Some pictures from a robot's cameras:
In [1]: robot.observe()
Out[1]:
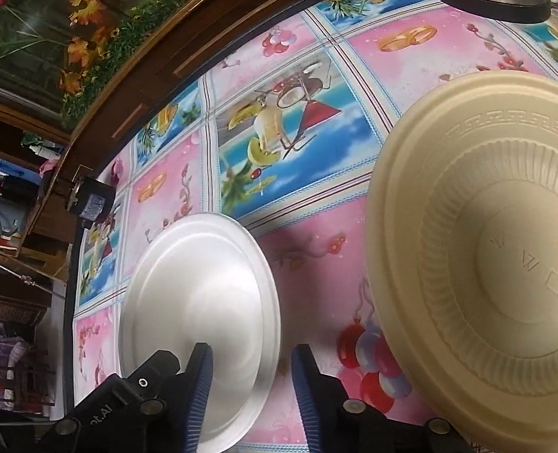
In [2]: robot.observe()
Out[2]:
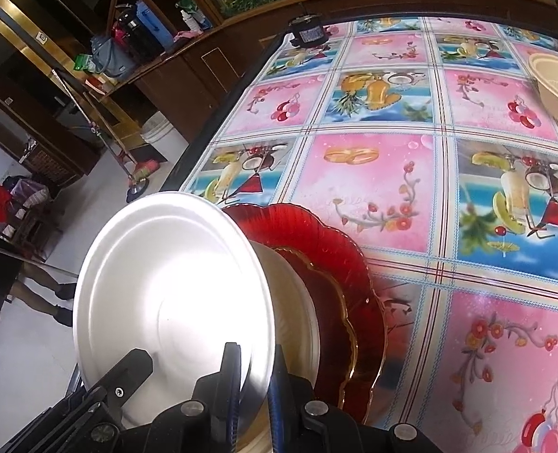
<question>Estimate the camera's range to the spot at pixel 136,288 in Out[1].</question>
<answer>Around 17.7 centimetres</answer>
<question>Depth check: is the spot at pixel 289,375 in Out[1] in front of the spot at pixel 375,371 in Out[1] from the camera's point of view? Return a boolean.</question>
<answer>False</answer>
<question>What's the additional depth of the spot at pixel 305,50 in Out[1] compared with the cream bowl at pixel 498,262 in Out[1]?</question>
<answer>Around 13.1 centimetres</answer>
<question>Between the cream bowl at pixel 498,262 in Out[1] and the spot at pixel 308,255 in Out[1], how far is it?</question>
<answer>Around 10.3 centimetres</answer>
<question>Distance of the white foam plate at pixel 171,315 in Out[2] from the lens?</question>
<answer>Around 16.7 centimetres</answer>
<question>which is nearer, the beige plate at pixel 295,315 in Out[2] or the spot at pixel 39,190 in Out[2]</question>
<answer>The beige plate at pixel 295,315 in Out[2]</answer>
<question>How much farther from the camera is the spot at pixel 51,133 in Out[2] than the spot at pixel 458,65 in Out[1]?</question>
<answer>252.3 centimetres</answer>
